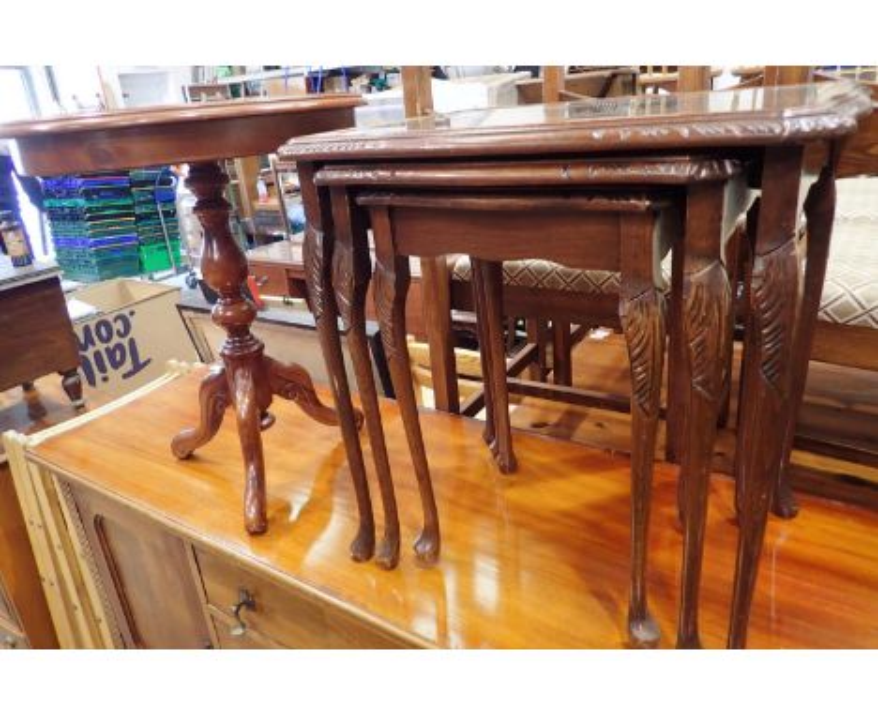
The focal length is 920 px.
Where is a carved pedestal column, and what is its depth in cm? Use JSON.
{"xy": [239, 350], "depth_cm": 130.3}
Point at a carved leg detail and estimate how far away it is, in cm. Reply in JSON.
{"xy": [766, 368], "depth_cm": 79.9}
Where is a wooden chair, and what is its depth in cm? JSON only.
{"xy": [535, 303], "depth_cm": 135.5}
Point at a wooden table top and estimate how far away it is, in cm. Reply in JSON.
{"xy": [605, 126], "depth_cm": 77.9}
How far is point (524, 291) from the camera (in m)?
1.355
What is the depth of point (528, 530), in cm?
114.6
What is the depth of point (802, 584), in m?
1.012
